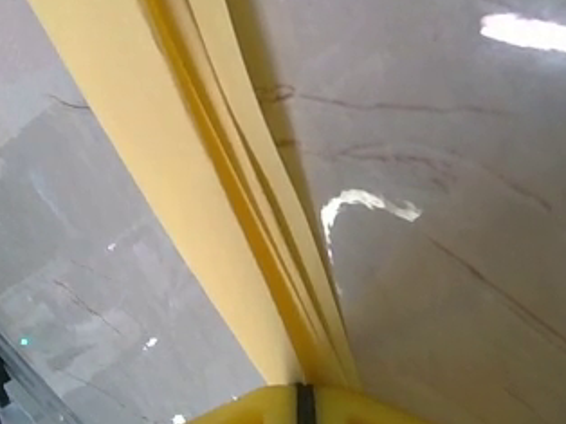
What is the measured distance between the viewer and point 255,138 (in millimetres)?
74

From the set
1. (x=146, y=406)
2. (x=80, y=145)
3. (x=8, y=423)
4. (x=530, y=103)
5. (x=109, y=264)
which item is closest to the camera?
(x=530, y=103)

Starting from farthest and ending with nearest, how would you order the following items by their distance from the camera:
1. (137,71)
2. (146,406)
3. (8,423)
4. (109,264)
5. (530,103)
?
1. (8,423)
2. (146,406)
3. (109,264)
4. (137,71)
5. (530,103)

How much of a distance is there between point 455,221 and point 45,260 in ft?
0.457

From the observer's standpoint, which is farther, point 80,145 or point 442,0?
point 80,145

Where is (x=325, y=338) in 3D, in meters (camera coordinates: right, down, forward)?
(0.005, 0.015, 0.085)

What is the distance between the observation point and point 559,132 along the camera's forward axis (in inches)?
1.84

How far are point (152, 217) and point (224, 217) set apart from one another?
3.0cm

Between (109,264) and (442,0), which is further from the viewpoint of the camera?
(109,264)

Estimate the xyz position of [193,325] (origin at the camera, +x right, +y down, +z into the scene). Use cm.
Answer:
(-1.5, 1.9, 12.1)

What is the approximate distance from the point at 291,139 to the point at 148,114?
0.022m

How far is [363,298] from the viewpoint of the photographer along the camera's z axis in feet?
0.251

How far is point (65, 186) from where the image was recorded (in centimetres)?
13.4

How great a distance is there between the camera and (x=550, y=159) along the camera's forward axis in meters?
0.048

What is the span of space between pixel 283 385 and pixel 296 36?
0.048m

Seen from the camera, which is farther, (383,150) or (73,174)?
(73,174)

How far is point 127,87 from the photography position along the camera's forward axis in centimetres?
8.4

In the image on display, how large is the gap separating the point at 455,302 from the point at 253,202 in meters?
0.026

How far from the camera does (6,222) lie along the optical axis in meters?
0.189

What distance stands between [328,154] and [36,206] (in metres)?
0.108

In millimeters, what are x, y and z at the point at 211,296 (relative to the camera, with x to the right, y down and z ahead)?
(-10, 12, 101)

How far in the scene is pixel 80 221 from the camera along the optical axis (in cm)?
13.9

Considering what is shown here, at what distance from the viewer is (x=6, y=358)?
1.131 ft
